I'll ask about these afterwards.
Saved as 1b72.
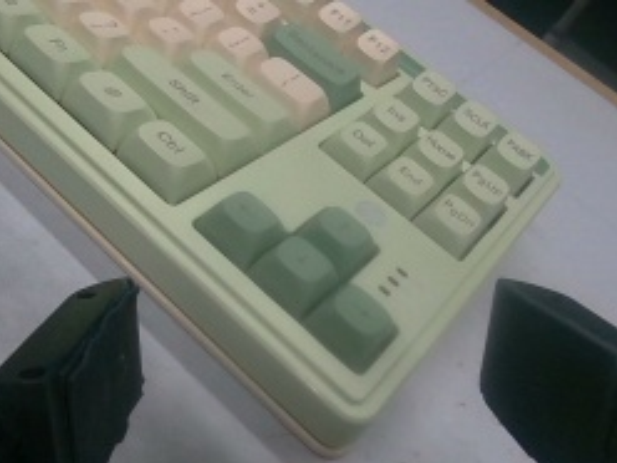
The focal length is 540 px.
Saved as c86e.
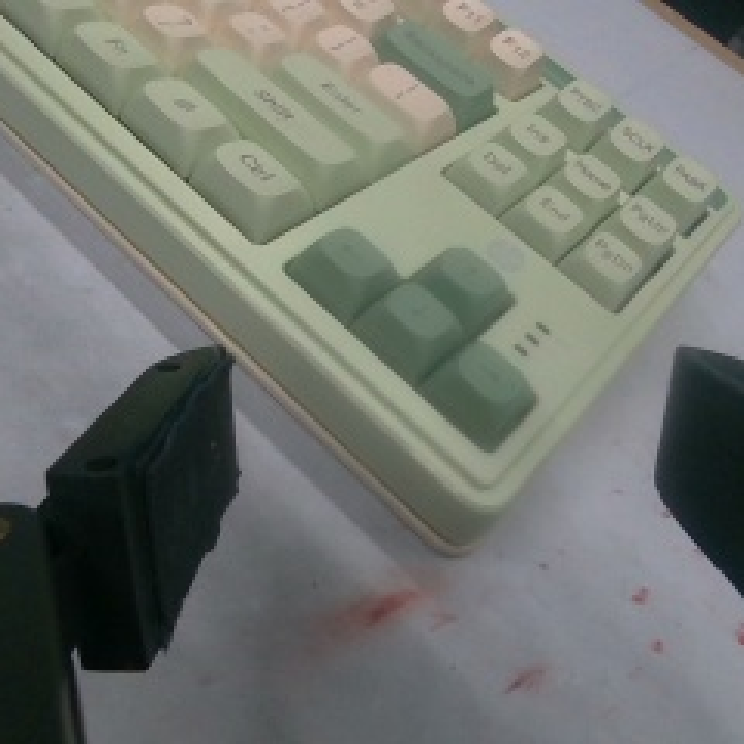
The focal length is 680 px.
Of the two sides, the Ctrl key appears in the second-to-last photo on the left.
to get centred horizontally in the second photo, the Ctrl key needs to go right.
